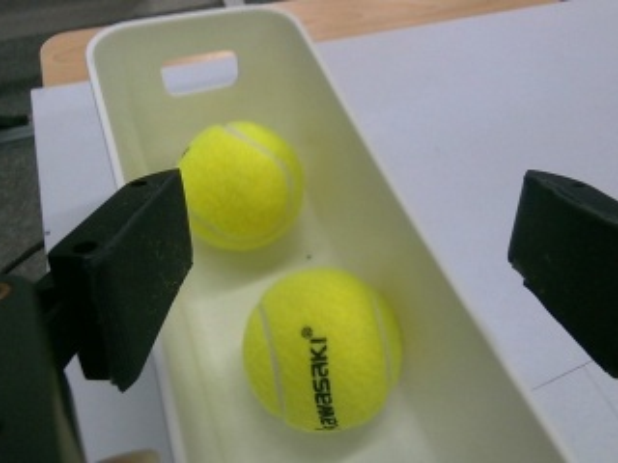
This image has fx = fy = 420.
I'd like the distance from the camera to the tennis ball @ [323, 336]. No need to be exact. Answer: approximately 6 in
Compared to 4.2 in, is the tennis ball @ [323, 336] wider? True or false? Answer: false
